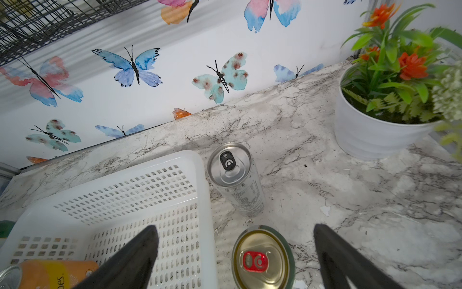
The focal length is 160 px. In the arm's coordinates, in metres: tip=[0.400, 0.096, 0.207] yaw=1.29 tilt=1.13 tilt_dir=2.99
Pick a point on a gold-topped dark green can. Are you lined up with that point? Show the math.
Gold-topped dark green can: at (262, 258)
Spot straight below the gripper: (254, 252)
Gap right in the picture ~ 0.008 m
Gap up in the picture ~ -0.005 m
Picture right, in the arm's axes = (cos(yaw), sin(yaw)) = (cos(1.29), sin(1.29)) = (0.277, 0.961)
Picture up, in the arm's axes = (-sin(yaw), cos(yaw)) = (-0.961, 0.277)
Move = gap right * picture right + gap up * picture up = 0.008 * (0.277, 0.961) + (-0.005) * (-0.961, 0.277) = (0.007, 0.006) m
Target = tip + move = (0.400, 0.096) + (0.007, 0.006) = (0.407, 0.102) m
Distance to move = sqrt(0.007**2 + 0.006**2) = 0.009 m
Lined up (within 0.02 m)? 0.009 < 0.02, so yes
